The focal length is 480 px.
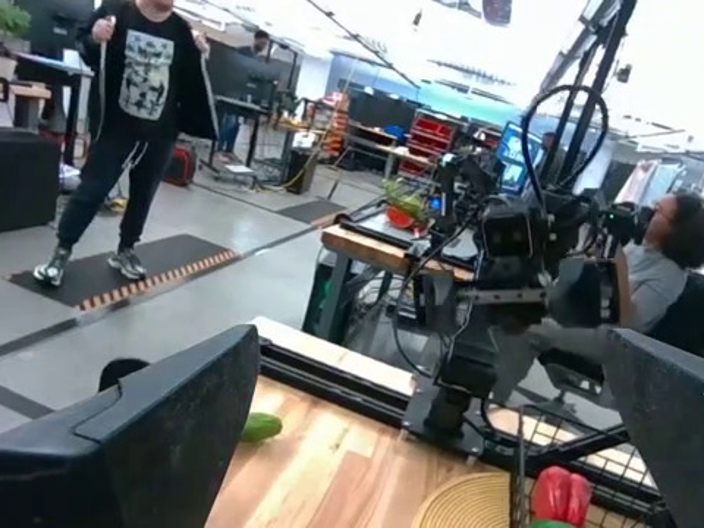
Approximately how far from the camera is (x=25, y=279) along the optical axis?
265.0 centimetres

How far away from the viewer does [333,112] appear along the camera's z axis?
554.2 cm

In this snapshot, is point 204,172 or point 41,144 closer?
point 41,144

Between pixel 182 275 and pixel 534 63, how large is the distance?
4.036m

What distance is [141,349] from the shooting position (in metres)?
2.287

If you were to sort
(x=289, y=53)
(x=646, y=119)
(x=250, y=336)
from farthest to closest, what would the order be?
(x=289, y=53), (x=646, y=119), (x=250, y=336)

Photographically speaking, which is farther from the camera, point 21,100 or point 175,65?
point 21,100

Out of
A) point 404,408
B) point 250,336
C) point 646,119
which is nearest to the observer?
point 250,336

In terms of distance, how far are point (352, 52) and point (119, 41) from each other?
11.102 ft

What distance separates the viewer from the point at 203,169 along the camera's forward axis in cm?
573.0

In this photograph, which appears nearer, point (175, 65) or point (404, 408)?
point (404, 408)

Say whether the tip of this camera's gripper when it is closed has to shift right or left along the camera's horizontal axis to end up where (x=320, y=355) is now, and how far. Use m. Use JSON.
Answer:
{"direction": "left", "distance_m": 0.075}

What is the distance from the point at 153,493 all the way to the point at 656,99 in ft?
17.962

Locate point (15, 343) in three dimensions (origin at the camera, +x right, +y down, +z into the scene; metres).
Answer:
(-1.399, 0.336, 2.115)

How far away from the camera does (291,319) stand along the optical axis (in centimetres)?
294.4

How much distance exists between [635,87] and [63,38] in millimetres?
4990

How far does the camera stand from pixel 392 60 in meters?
5.252

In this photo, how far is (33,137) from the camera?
10.265 ft

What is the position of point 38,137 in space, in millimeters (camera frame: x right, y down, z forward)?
(-1956, -797, 3176)

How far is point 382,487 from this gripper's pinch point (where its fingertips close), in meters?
0.559

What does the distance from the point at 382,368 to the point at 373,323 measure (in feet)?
6.143

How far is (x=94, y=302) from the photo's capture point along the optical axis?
258.6cm

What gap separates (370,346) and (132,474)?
2.494 meters

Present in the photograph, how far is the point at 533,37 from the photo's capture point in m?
4.744

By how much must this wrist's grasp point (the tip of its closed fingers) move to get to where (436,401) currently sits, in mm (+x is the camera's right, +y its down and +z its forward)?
(108, 189, 603)

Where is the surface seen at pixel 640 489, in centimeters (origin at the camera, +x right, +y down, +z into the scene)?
(43.1, 33.8, 66.2)

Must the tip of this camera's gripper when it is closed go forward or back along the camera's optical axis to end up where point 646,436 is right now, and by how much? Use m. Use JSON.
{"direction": "back", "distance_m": 0.022}
